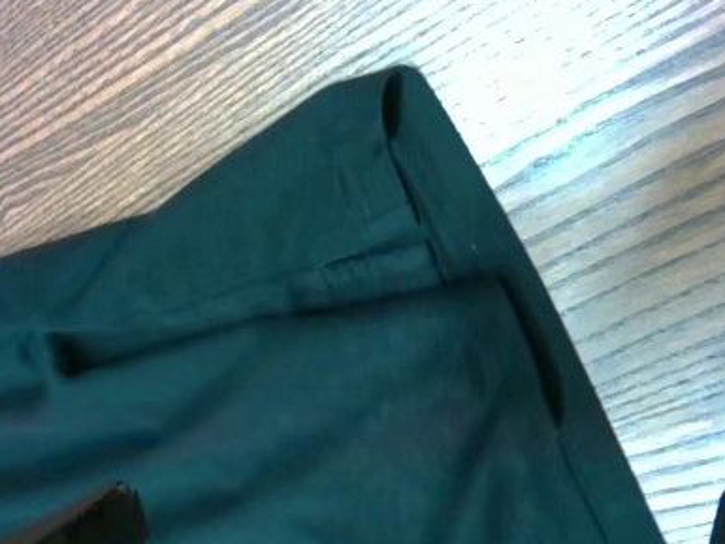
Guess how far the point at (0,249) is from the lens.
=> approx. 318 mm
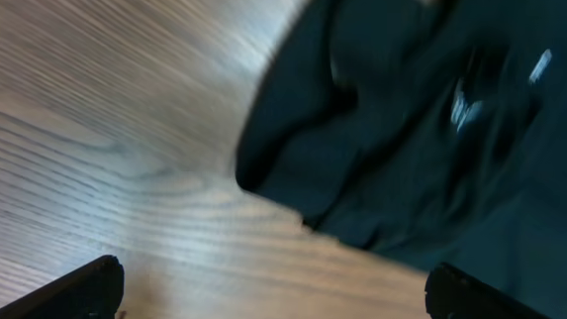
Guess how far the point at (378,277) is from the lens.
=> approx. 321 mm
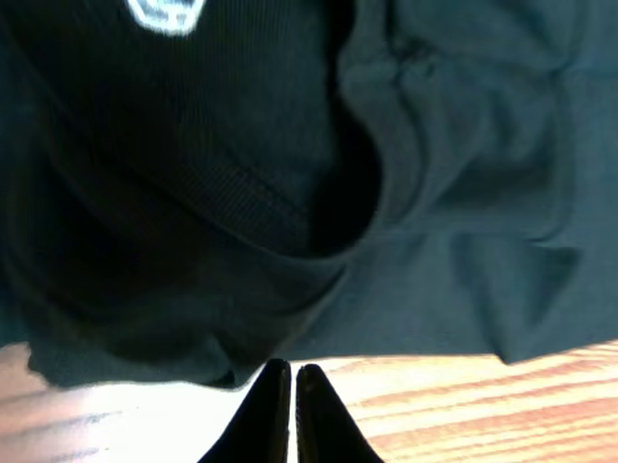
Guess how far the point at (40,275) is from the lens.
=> approx. 119 mm
